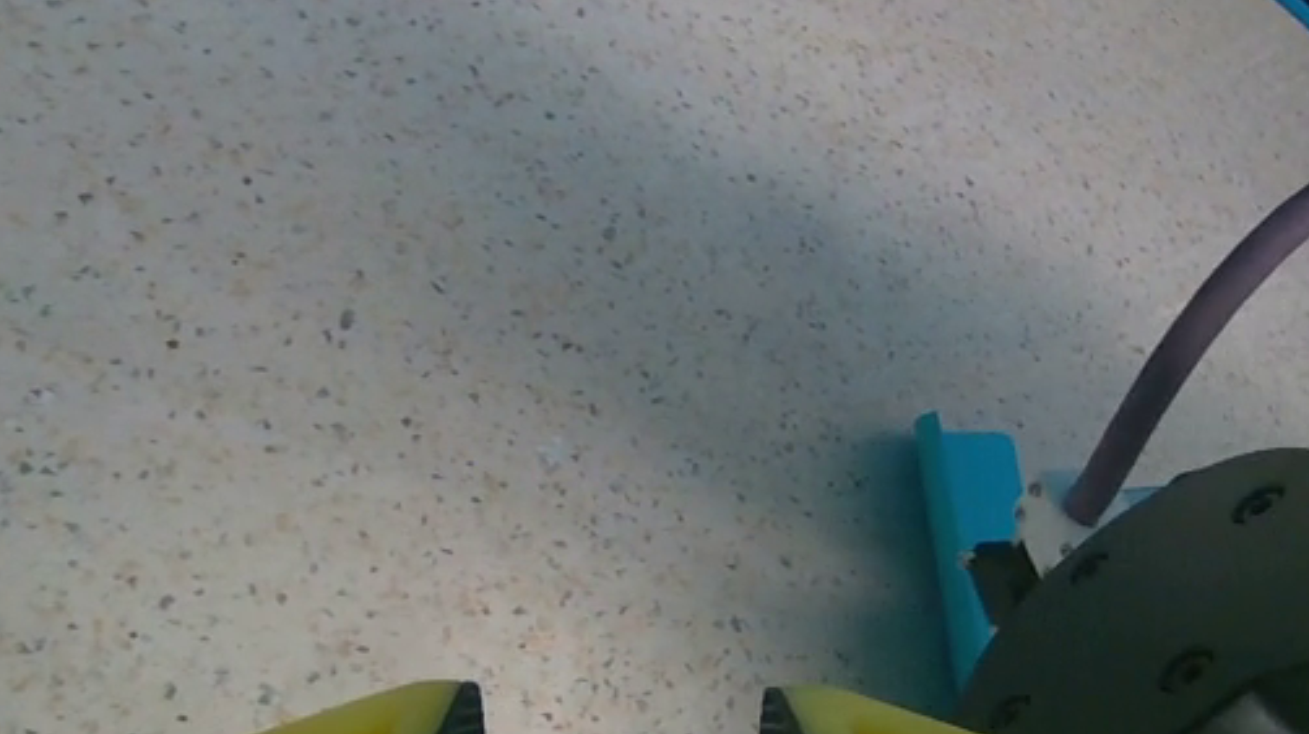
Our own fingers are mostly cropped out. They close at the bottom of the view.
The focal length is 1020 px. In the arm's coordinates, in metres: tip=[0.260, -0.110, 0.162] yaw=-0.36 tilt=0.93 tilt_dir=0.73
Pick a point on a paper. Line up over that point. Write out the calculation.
Paper: at (953, 519)
Where the gripper would land: (249, 709)
Offset right in the image ≈ 0.198 m
Offset up in the image ≈ 0.056 m
Image right, in the arm's axes = (cos(yaw), sin(yaw)) = (cos(-0.36), sin(-0.36)) = (0.936, -0.352)
Image up, in the arm's axes = (-sin(yaw), cos(yaw)) = (0.352, 0.936)
Move = offset right × image right + offset up × image up = 0.198 × (0.936, -0.352) + 0.056 × (0.352, 0.936) = (0.205, -0.017) m
Goal = tip + move = (0.260, -0.110) + (0.205, -0.017) = (0.465, -0.127) m
Length of the move = √(0.205² + (-0.017)²) = 0.206 m
Already lined up (within 0.02 m)? 0.206 ≥ 0.02, so no
